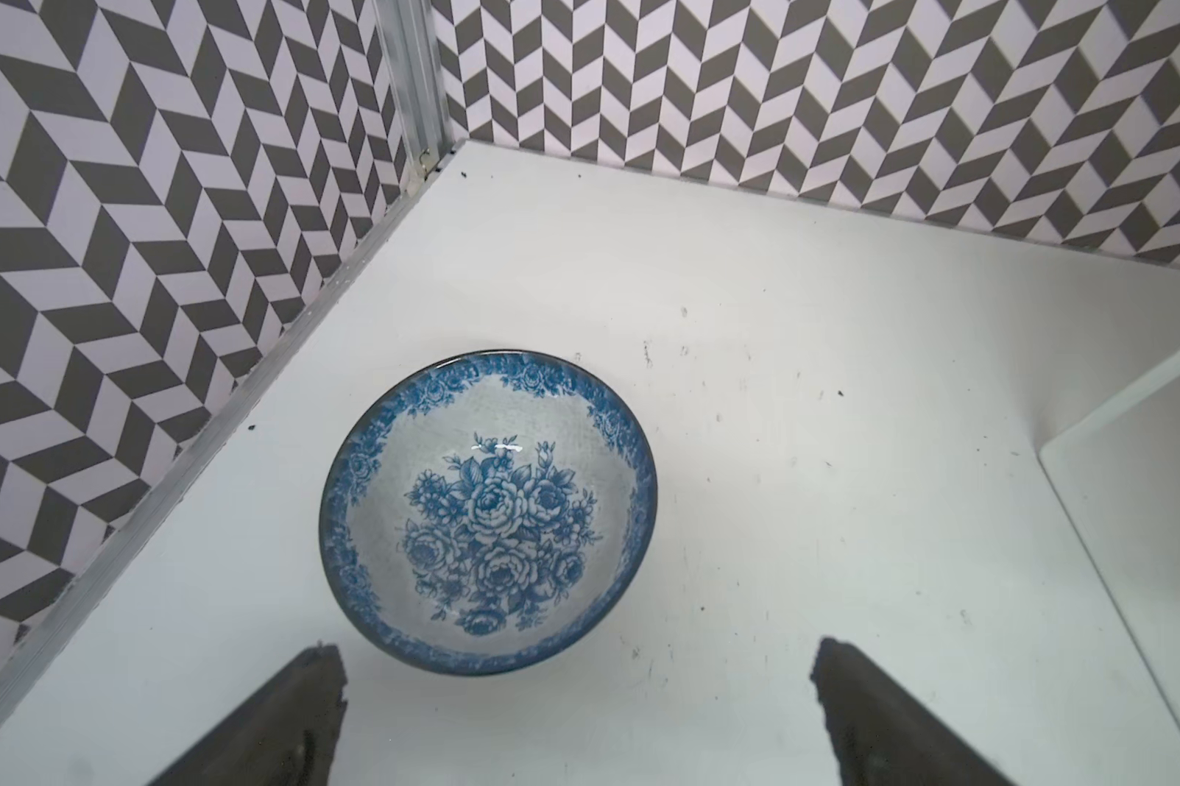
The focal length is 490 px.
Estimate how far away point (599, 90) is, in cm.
40.2
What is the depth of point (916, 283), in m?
0.33
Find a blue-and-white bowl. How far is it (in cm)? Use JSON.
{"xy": [487, 514], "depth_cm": 22.7}
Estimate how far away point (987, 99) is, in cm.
33.4
